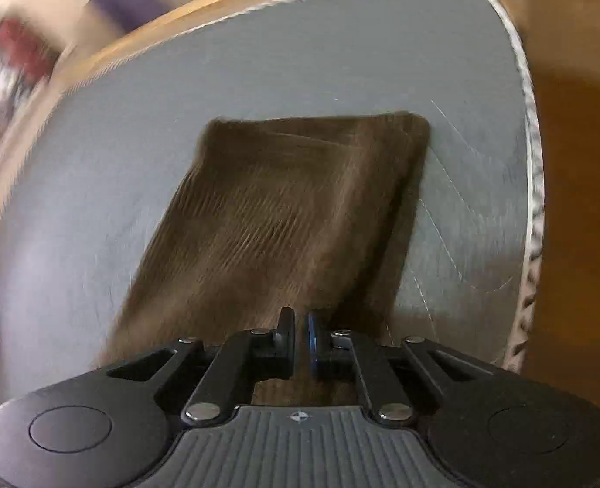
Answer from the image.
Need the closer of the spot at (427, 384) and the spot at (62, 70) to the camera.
the spot at (427, 384)
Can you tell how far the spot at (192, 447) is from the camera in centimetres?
5 centimetres
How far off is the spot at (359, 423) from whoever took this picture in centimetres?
5 centimetres
